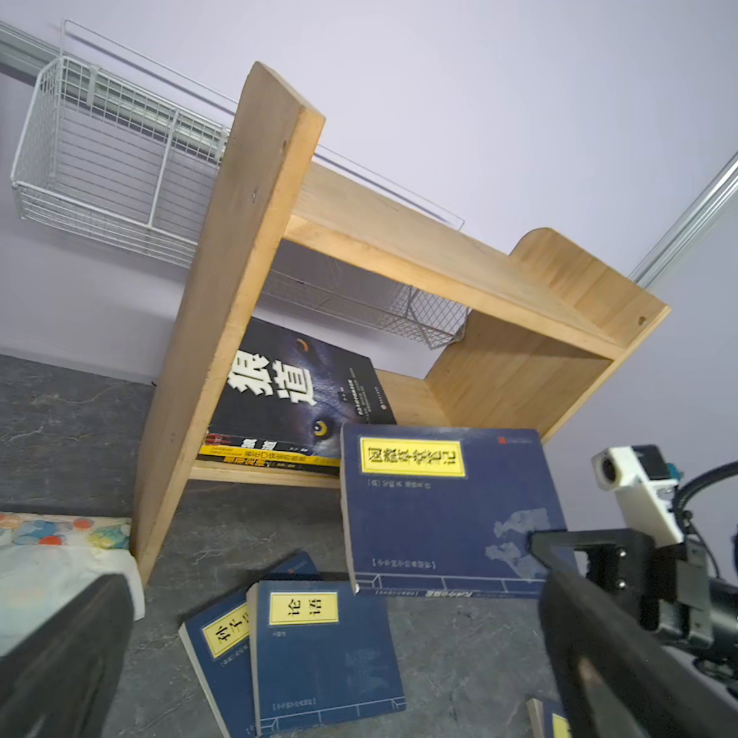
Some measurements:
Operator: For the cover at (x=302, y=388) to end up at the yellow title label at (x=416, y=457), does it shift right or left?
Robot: right
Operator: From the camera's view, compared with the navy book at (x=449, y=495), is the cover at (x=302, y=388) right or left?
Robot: left
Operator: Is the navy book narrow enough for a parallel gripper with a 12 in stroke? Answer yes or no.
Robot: yes
